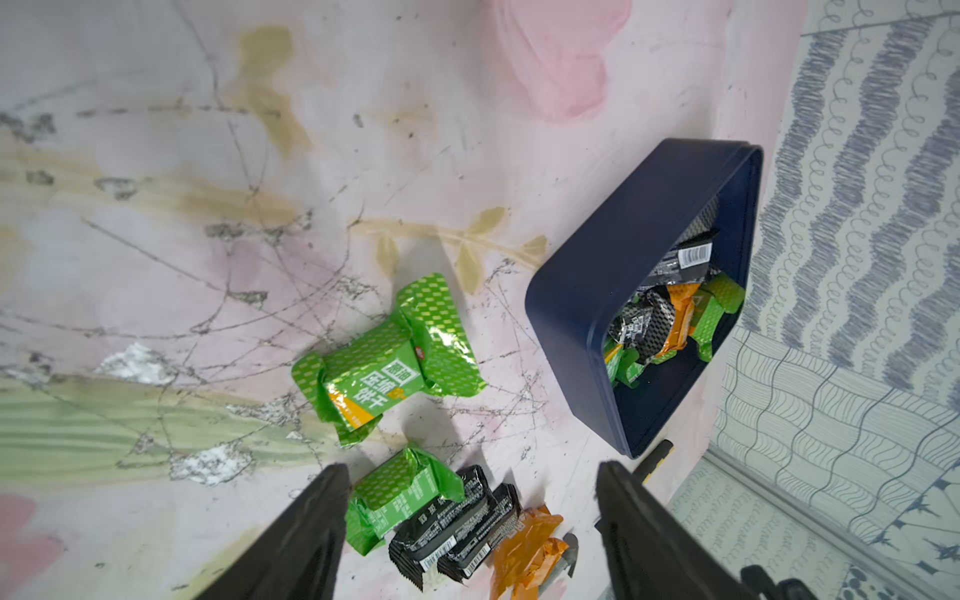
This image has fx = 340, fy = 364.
Relative to the gripper, the green packet at (411, 355) is on the left.
